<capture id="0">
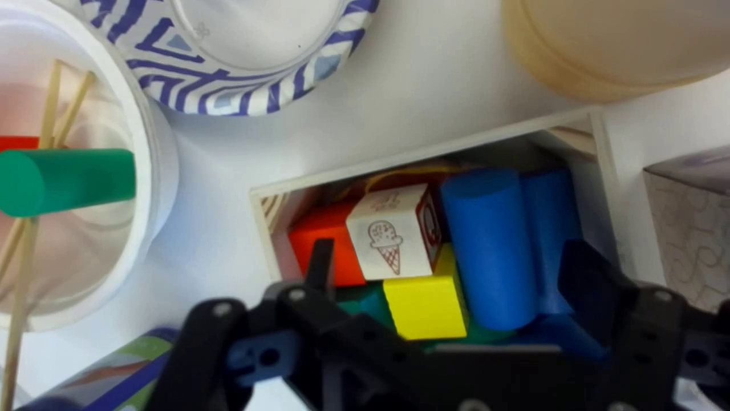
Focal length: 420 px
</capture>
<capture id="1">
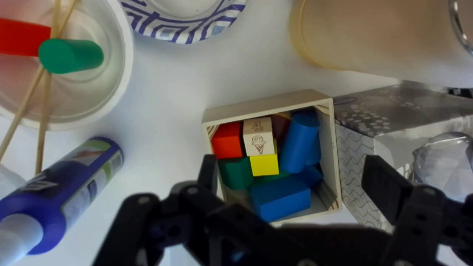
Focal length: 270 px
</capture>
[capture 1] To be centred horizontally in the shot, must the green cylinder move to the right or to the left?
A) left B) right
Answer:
B)
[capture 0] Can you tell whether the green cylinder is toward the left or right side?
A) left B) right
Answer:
A)
